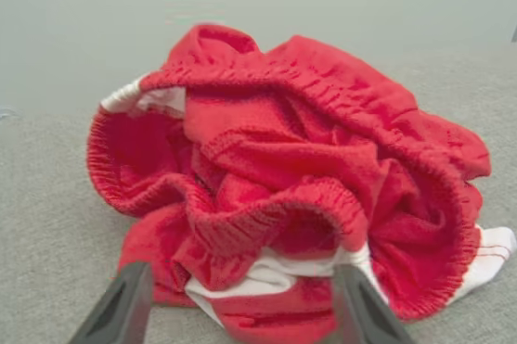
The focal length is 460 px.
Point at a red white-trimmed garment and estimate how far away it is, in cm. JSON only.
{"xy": [284, 172], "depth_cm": 16.5}
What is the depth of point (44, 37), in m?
0.559
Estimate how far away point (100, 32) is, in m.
0.582
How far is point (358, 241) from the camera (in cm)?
14.6
